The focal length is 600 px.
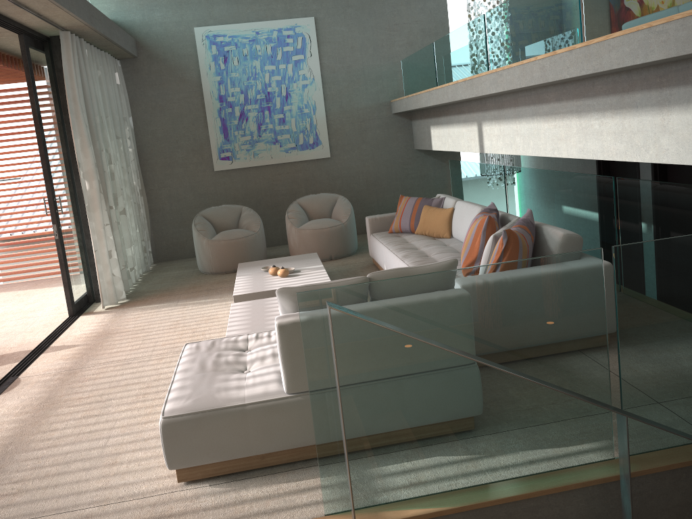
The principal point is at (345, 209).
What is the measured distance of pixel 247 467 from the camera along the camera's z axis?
115 inches

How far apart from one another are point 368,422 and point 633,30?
241cm

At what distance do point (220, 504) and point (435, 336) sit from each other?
1.25 metres

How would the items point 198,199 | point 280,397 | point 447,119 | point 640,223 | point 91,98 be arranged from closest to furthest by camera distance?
point 280,397
point 640,223
point 91,98
point 447,119
point 198,199

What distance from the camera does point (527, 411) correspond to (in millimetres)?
2615

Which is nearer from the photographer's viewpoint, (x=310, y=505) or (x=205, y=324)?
(x=310, y=505)

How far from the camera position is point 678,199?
4166 mm

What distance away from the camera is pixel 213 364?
3.31 metres

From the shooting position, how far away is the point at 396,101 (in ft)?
28.4

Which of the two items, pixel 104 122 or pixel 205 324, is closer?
pixel 205 324

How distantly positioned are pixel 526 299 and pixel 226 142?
6.79 m

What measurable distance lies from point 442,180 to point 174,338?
5.31m

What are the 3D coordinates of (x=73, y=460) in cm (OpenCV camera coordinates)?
(-148, 137, 325)

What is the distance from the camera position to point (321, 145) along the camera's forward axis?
8911 mm

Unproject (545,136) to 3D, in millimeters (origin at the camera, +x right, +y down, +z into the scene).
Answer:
(1638, -602, 4914)

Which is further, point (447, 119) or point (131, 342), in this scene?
point (447, 119)

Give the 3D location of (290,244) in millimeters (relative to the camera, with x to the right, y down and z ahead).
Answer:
(-724, 454, 7758)

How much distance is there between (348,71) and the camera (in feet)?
29.1

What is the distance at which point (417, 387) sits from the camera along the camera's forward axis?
8.30 ft

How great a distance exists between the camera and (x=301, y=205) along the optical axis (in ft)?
26.6

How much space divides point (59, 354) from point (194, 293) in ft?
5.81

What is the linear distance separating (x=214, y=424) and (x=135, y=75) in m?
6.76

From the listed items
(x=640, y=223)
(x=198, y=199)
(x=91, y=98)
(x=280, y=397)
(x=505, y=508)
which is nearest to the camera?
(x=505, y=508)
